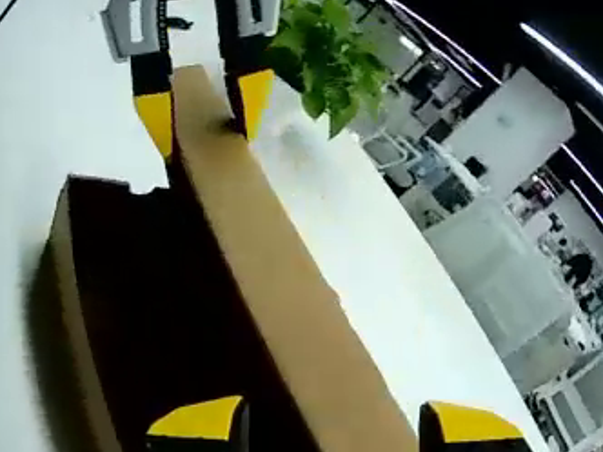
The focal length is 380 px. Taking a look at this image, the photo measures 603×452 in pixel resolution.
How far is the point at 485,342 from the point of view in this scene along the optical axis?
2.967 ft

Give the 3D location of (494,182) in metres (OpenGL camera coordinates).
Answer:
(2.868, 0.661, -5.156)

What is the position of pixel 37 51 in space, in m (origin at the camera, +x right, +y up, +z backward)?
(-0.456, 0.300, -0.489)

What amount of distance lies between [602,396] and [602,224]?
3.617 metres

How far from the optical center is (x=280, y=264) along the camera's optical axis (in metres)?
0.170

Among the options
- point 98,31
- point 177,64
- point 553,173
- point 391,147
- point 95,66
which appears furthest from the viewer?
point 553,173

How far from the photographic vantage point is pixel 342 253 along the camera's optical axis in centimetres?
70.9

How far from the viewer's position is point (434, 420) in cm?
8.7

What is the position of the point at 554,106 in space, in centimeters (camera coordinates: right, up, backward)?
(367.3, 178.1, -449.9)

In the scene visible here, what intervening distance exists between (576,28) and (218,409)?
4053mm

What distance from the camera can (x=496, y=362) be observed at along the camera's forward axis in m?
0.864

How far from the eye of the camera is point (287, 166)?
81.0cm

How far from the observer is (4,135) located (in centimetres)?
35.4

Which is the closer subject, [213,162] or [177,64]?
[213,162]

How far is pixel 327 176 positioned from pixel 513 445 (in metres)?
0.869

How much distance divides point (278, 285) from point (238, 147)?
9.1 cm

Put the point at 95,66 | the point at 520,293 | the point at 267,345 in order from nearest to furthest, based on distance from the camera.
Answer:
the point at 267,345
the point at 95,66
the point at 520,293

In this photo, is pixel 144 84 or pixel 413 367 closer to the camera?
pixel 144 84

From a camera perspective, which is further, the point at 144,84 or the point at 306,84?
the point at 306,84

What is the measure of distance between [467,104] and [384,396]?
5834 mm

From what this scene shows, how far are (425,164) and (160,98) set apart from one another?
3.637 m

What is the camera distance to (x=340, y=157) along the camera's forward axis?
1098 mm

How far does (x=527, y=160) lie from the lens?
4.881 m
